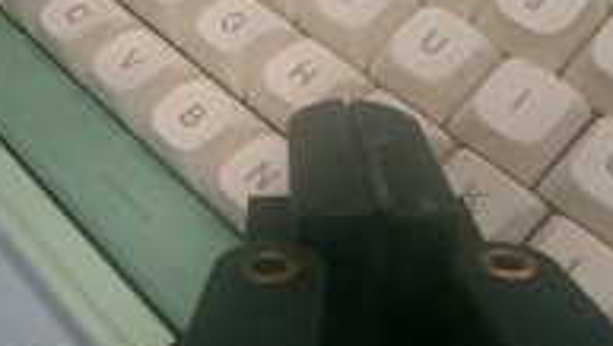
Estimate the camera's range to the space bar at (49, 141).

128 millimeters.

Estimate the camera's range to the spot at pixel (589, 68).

114 millimeters.

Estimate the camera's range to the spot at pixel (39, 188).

128 millimeters.

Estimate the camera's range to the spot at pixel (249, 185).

115 millimeters.

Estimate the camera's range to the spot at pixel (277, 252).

75 millimeters.

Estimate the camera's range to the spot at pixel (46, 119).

130 millimeters.

